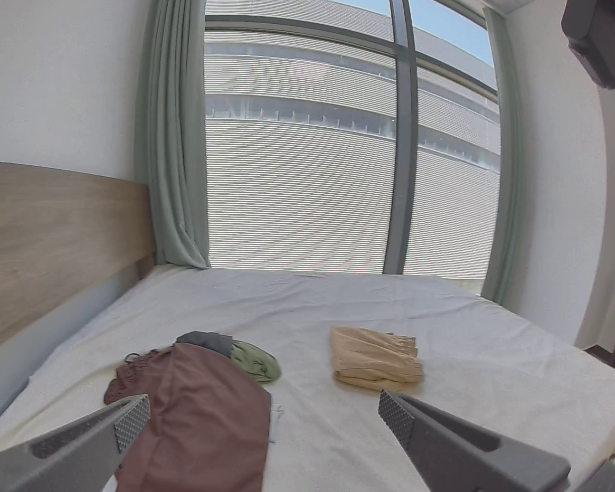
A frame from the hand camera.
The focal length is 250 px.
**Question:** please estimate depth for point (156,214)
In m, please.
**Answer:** 1.181 m

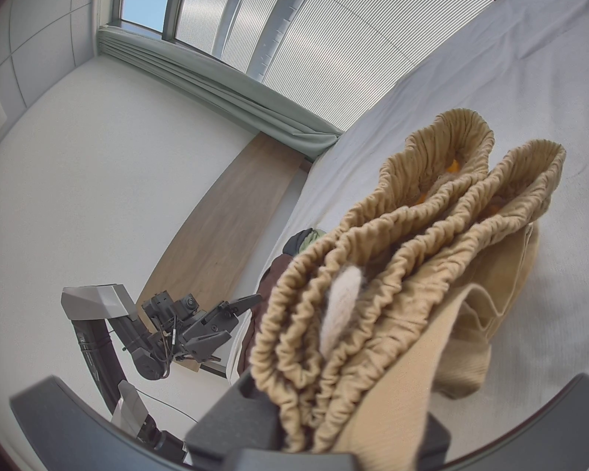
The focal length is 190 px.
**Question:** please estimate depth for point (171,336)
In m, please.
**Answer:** 0.294 m

